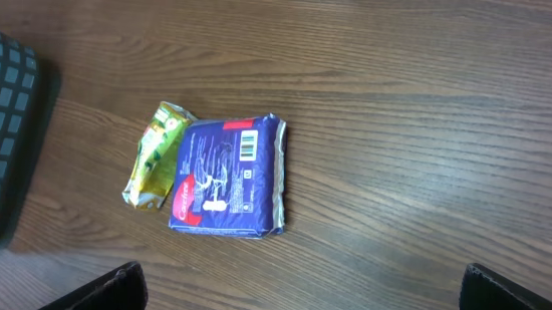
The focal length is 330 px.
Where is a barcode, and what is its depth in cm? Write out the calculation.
Pixel: (249, 135)
Edge pixels: (248, 130), (248, 161)
Apparent size = 161 - 130 = 31 px
Real size: about 3.2 cm
Depth = focal length * real size / apparent size = 330 * 3.2 / 31 = 34.1 cm
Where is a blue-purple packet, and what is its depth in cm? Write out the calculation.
Pixel: (229, 176)
Edge pixels: (226, 234), (228, 120)
Apparent size = sqrt((228 - 226)^2 + (234 - 120)^2) = 114 px
Real size: about 12.2 cm
Depth = focal length * real size / apparent size = 330 * 12.2 / 114 = 35.3 cm
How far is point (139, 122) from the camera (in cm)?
47.7
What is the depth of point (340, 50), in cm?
38.3
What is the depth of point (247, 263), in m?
0.39
